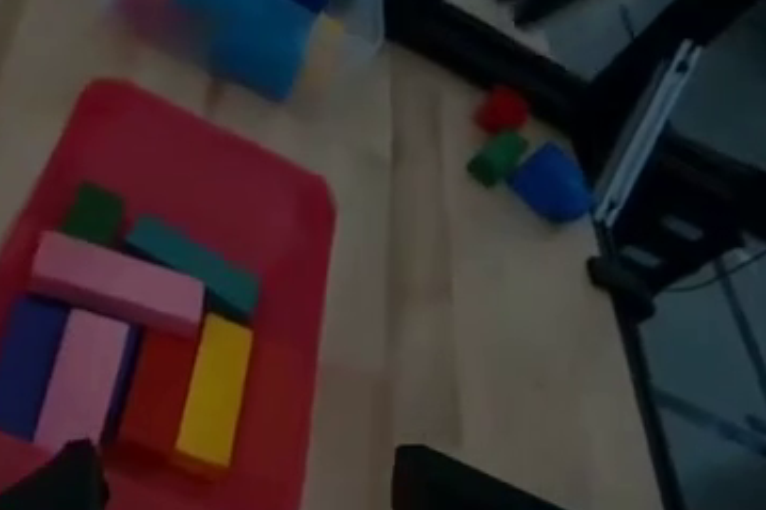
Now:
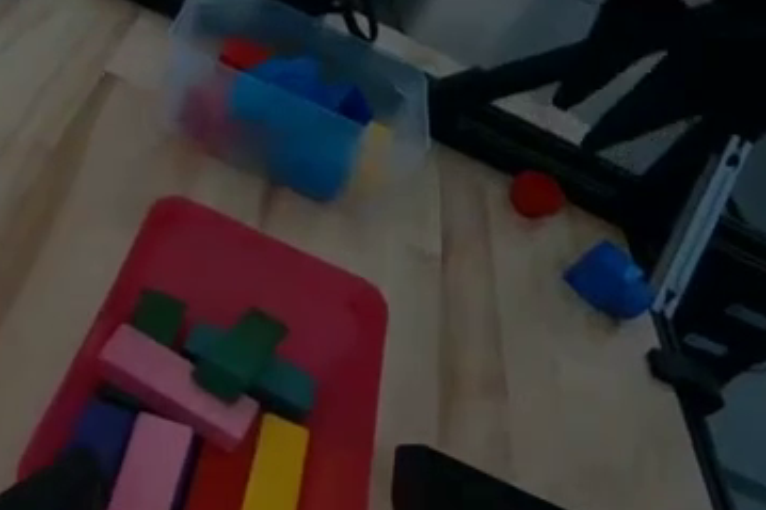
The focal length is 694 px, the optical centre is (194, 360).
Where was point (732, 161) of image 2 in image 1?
[682, 67]
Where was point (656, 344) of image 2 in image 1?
[595, 252]
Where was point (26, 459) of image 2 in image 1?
out of view
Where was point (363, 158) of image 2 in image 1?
[315, 52]
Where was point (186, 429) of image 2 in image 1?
[124, 327]
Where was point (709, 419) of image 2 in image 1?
[641, 326]
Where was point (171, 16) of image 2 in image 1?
out of view
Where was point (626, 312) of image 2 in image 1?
[565, 216]
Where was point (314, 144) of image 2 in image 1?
[263, 32]
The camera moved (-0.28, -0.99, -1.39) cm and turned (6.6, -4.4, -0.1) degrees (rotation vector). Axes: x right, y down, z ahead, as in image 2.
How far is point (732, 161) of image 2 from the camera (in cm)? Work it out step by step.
Same point in image 1: (682, 67)
Lens distortion: too large to triangulate
Estimated depth ≈ 55.7 cm
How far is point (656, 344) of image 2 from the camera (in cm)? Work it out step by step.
Same point in image 1: (595, 252)
Lens distortion: small
Without the rotation = (595, 252) rotated by (-6.6, 4.4, 0.1) degrees = (664, 330)
Parallax in y = 330 - 344 = -14 px
Pixels from centre = 330 - 360 = -30 px
Depth = (focal length × move down - pixels from centre × move ahead) / parallax = (694 × (-0.99) - (-30) × (-1.39)) / (-14) = (-687.06 - 41.7) / (-14) = -728.76 / (-14) = 52.1 cm
